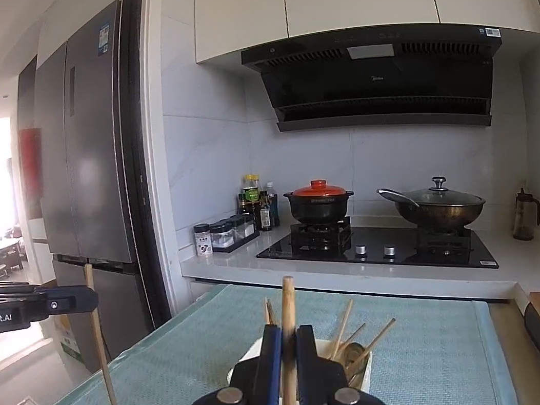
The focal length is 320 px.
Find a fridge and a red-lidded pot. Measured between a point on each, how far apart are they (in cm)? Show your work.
Fridge: at (84, 171), depth: about 106.2 cm
Red-lidded pot: at (318, 203), depth: about 105.0 cm
Gap in the image plane: about 93.8 cm
Depth gap = 106.2 - 105.0 = 1.2 cm
Straight-line distance = sqrt(gap in the image plane^2 + depth gap^2) = sqrt(93.8^2 + 1.2^2) = 93.8 cm
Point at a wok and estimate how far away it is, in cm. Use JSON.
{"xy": [438, 208], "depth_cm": 84.3}
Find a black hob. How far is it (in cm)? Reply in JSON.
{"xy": [338, 243], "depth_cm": 105.2}
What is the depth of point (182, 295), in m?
1.05
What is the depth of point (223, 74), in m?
1.19
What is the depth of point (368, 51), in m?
0.89
